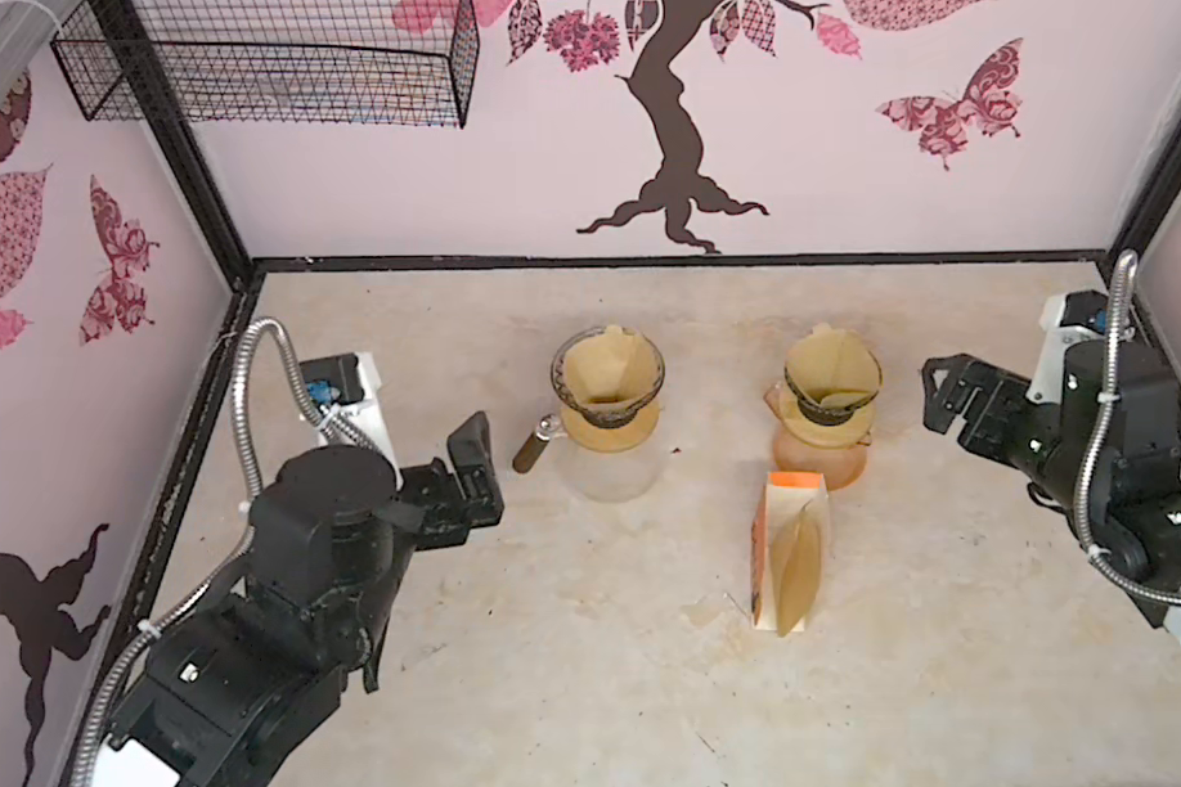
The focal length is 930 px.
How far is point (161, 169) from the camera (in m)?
1.09
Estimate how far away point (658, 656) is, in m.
0.90
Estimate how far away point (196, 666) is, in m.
0.46
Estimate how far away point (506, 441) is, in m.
1.01
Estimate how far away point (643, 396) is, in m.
0.89
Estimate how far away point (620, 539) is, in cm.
97.5
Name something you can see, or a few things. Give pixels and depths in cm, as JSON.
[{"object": "wooden dripper ring holder", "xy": [613, 440], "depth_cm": 91.6}, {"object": "green glass dripper", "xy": [840, 405], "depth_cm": 95.2}, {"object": "grey glass dripper", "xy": [609, 412], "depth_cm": 87.6}, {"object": "beige paper coffee filter", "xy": [615, 361], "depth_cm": 92.9}, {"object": "clear glass carafe brown handle", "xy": [602, 476], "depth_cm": 102.5}]
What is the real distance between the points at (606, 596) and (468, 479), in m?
0.37
